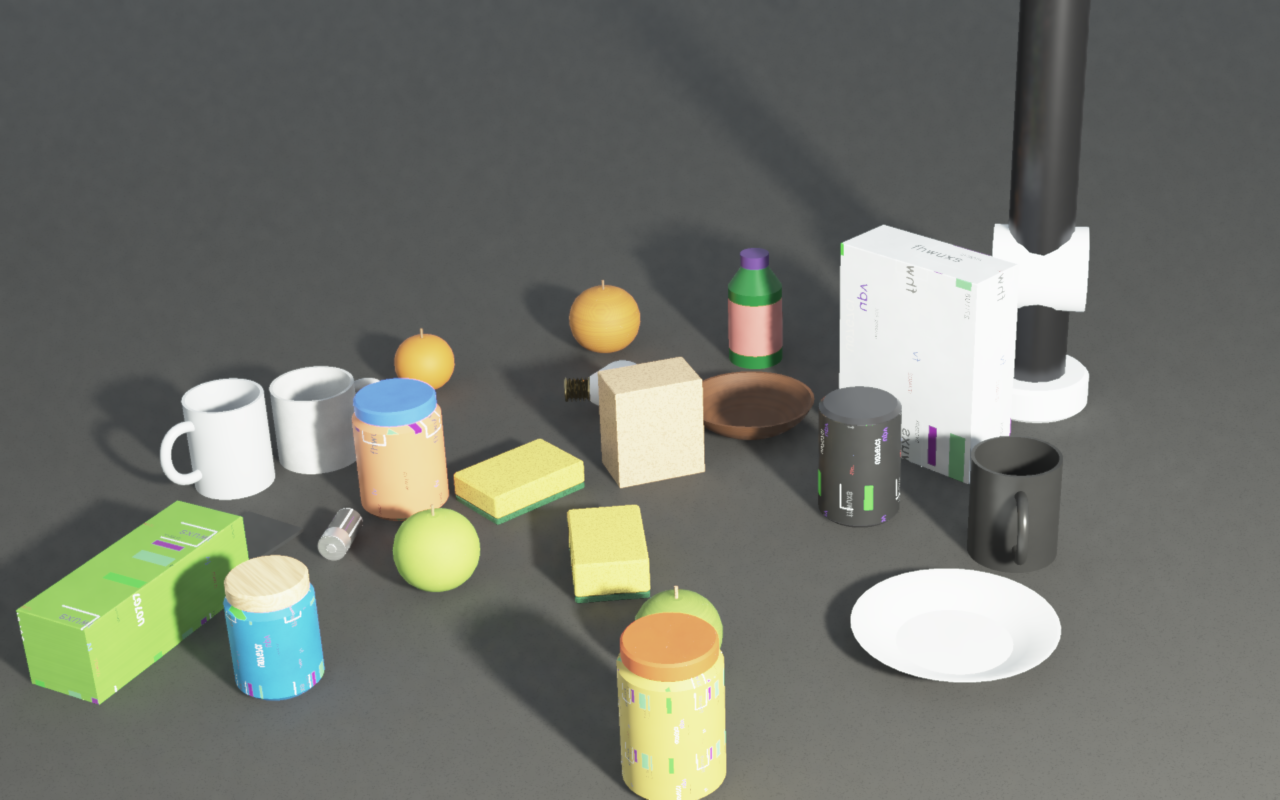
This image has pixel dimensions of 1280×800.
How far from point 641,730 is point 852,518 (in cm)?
43.0

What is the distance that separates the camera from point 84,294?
227.5 cm

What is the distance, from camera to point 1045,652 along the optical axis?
4.853 feet

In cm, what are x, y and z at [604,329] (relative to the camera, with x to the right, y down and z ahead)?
(-3.8, -7.5, 202.3)

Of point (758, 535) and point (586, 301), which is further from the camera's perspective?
point (586, 301)

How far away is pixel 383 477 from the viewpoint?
1.723m

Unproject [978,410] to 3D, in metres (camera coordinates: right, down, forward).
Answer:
(0.312, 0.010, 1.742)

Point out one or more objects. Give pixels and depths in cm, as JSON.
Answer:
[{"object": "mug", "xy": [223, 440], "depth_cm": 177.1}, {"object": "can", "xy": [859, 456], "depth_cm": 166.9}]

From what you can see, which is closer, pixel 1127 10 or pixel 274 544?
pixel 274 544

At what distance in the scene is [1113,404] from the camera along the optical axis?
1.907 meters

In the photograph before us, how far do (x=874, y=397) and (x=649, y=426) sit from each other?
0.217 meters

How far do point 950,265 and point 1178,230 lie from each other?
720mm

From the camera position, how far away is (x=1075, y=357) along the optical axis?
2010 mm

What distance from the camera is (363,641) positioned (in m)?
1.568

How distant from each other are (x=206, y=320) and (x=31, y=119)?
925mm

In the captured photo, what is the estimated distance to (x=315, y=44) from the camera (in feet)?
10.693

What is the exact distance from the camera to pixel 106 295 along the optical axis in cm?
227.0

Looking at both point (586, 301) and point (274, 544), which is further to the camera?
point (586, 301)
